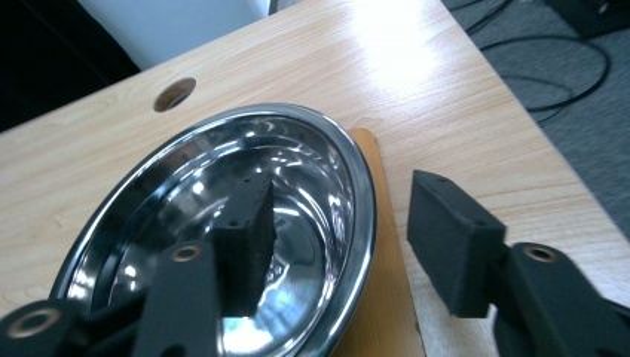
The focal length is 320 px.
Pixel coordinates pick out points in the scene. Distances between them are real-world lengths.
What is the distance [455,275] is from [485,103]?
0.421 ft

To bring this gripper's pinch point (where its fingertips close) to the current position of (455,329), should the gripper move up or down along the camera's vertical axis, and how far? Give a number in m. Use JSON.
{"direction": "down", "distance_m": 0.048}

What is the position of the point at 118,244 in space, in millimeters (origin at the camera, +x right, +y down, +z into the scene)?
(-103, 35, 168)

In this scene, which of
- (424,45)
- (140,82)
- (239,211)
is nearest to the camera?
(239,211)

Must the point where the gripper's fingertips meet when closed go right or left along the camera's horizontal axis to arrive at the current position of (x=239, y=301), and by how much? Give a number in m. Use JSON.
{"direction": "left", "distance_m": 0.027}

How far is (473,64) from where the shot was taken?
0.191m

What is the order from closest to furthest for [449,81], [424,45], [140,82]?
[449,81] < [424,45] < [140,82]

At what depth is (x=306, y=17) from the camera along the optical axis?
0.312m

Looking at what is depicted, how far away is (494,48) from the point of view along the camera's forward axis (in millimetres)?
1094

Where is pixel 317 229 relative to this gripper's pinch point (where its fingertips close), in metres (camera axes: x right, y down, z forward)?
(-0.008, 0.017, 0.036)

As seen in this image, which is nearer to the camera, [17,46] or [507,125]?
[507,125]

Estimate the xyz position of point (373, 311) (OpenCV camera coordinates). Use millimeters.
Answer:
(24, 53, 128)

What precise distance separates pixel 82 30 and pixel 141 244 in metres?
1.625

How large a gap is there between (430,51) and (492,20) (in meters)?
1.234

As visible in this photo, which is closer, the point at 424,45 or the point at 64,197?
the point at 424,45

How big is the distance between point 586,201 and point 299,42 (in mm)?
241

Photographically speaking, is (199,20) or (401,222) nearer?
(401,222)

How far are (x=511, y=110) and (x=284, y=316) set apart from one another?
0.479ft

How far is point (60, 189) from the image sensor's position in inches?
11.45

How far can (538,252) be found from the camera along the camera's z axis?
0.068 meters

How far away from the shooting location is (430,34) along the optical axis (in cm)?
22.4

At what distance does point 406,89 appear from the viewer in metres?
0.200

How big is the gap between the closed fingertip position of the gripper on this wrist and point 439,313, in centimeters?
5.9

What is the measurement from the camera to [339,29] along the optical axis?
275 millimetres

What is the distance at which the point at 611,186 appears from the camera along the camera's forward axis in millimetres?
708

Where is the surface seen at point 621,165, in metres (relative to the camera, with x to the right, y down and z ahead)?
(0.693, -0.028, 0.724)

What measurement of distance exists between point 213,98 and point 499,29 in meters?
1.224
